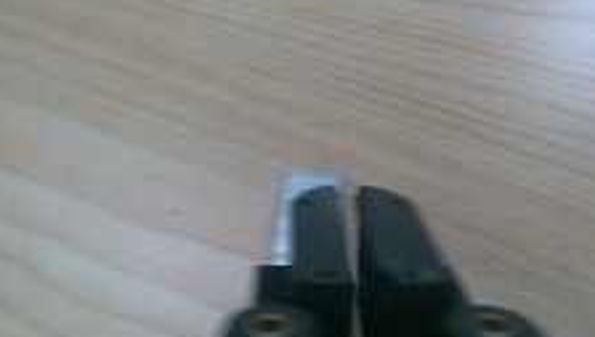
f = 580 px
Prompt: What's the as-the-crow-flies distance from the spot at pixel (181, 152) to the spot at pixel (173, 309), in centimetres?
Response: It's about 4.1 cm.

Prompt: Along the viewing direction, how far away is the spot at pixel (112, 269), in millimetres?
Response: Roughly 128 mm.

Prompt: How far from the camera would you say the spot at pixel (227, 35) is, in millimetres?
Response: Somewhere near 167 mm.

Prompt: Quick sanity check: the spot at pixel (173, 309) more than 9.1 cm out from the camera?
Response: yes

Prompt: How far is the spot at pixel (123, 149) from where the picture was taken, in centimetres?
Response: It's about 14.6 cm away.

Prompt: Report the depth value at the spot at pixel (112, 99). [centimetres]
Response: Maybe 15.6 cm.

